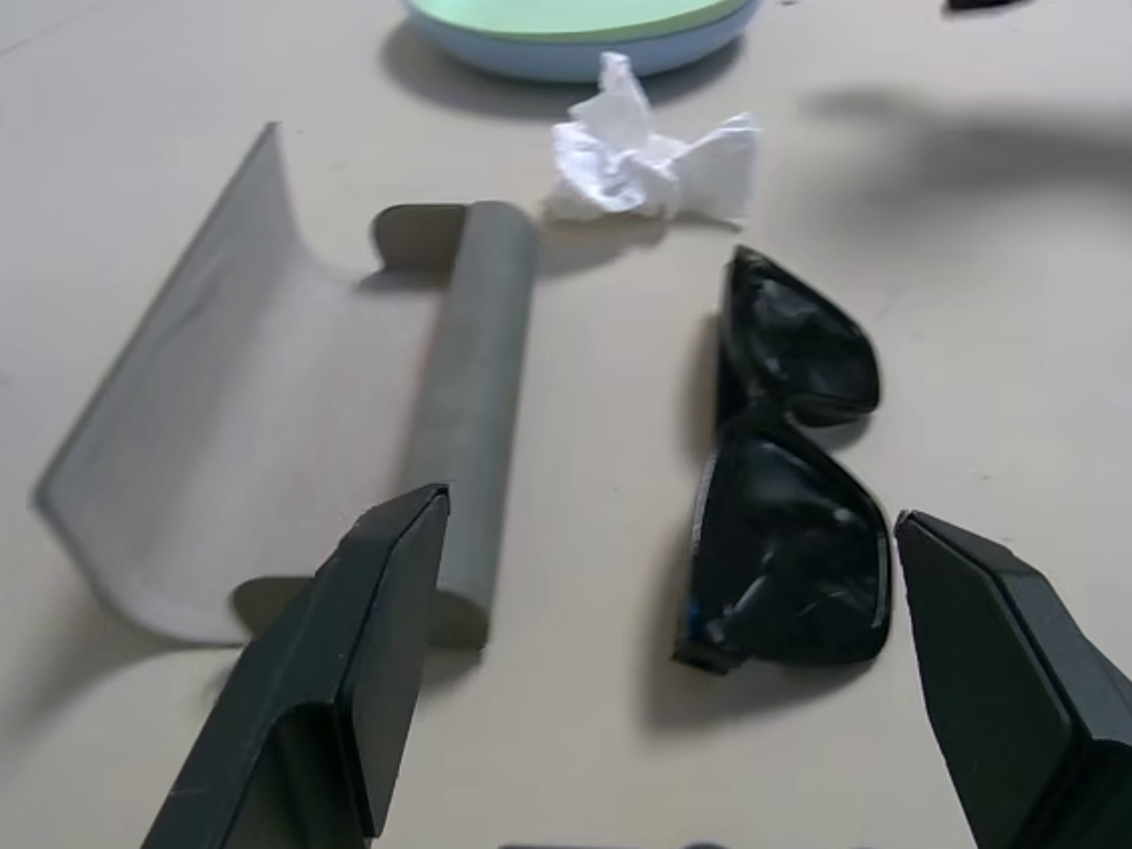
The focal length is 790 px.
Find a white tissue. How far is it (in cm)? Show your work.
Location: (619, 169)
Endpoints: (552, 132), (756, 154)
Size in the image = sqrt((756 - 552)**2 + (154 - 132)**2) = 205 px
Actual size ~ 7.6 cm
Depth = focal length * actual size / size in the image = 790 * 7.6 / 205 = 29.3 cm
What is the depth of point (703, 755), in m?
0.17
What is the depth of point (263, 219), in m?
0.24
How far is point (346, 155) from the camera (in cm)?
34.7
